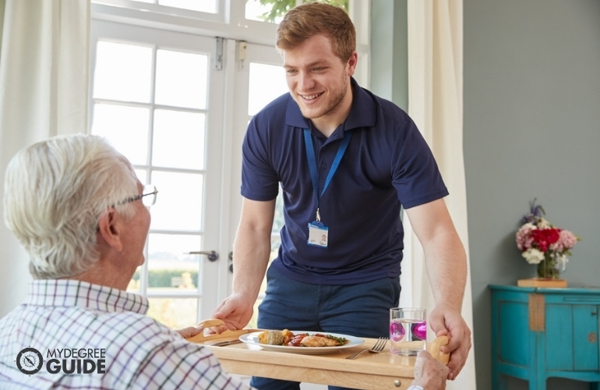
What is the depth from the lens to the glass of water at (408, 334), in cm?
152.7
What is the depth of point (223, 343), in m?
1.594
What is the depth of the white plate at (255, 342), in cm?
147.3
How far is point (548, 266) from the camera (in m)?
3.961
